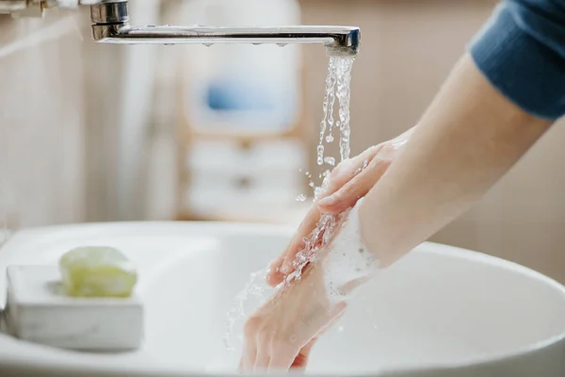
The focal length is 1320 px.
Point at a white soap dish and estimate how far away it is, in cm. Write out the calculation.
Location: (69, 314)
Endpoints: (8, 296), (142, 336)
Span in pixels = sqrt((142 - 8)^2 + (336 - 296)^2) = 140 px
Physical span ≈ 11.6 cm
Distance from the camera = focal length * physical span / span in pixels = 1320 * 11.6 / 140 = 109.4 cm
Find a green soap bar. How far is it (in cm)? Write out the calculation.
Location: (97, 272)
Endpoints: (59, 268), (137, 277)
Span in pixels = sqrt((137 - 59)^2 + (277 - 268)^2) = 79 px
Physical span ≈ 6.5 cm
Distance from the camera = focal length * physical span / span in pixels = 1320 * 6.5 / 79 = 108.6 cm
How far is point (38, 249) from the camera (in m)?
1.442
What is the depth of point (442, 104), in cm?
108.2
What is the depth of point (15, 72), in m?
1.522
